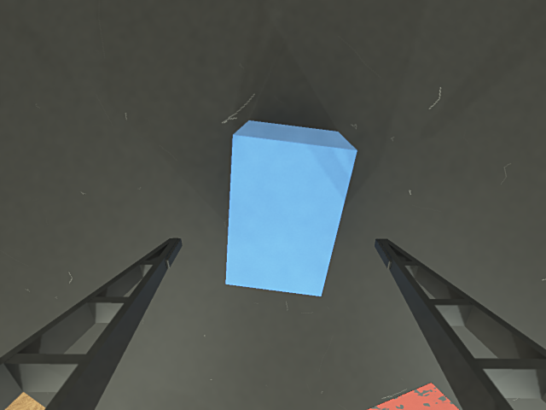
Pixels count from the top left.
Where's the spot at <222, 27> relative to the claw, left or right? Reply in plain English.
Relative to the gripper, the spot at <222, 27> is on the left.

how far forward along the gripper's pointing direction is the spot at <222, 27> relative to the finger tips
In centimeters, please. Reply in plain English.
Along the gripper's pointing direction, the spot at <222, 27> lies ahead of the fingertips by 4.6 cm.

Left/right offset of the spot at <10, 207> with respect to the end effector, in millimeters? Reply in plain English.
The left/right gap between the gripper fingers and the spot at <10, 207> measures 198 mm left.

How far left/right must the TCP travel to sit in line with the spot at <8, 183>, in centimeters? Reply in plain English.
The lateral shift required before the jaws line up with the spot at <8, 183> is 19.2 cm left.

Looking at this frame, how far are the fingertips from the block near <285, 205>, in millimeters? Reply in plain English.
The Euclidean distance from the gripper fingertips to the block near <285, 205> is 27 mm.

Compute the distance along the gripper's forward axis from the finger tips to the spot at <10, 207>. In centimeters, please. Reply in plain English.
Measured along the approach axis, the fingertips are short of the spot at <10, 207> by 5.1 cm.

